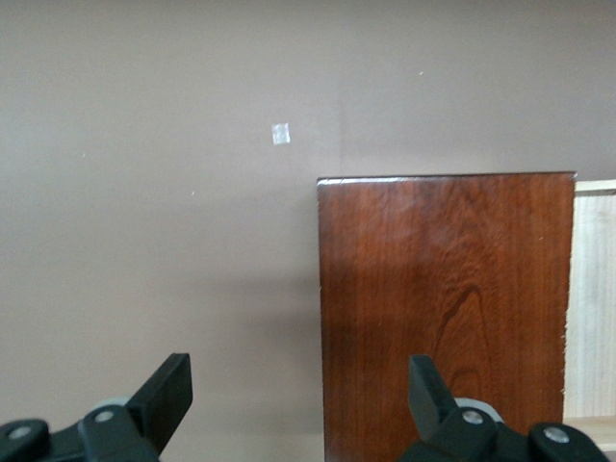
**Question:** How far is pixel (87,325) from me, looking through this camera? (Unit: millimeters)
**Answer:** ~622 millimetres

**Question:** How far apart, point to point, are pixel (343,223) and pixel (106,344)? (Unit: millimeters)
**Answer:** ~491 millimetres

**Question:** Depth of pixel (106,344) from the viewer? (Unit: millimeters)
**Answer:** ~625 millimetres

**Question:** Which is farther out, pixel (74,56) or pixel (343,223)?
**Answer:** Pixel (74,56)

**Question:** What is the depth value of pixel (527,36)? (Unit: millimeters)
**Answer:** ~544 millimetres

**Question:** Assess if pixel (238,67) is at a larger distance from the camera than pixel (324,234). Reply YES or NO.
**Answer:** YES

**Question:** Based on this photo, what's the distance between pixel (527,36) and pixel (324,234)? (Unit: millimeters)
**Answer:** ~452 millimetres

